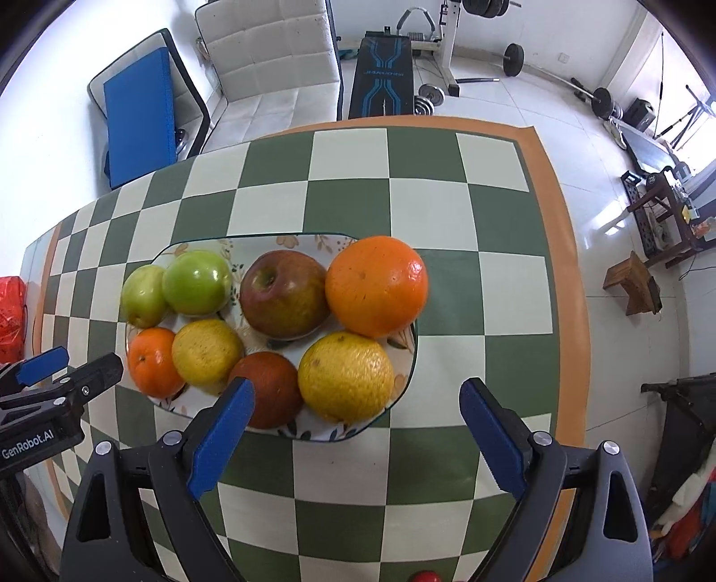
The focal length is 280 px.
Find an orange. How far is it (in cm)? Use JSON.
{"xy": [377, 286], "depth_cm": 15.7}
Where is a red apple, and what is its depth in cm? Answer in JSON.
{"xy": [284, 300], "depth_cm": 16.7}
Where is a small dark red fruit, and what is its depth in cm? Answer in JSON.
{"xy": [268, 387], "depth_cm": 16.4}
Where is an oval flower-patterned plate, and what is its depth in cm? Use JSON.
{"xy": [402, 380], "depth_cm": 18.7}
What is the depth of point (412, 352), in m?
0.19
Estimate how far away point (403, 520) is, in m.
0.19
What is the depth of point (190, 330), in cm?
17.3
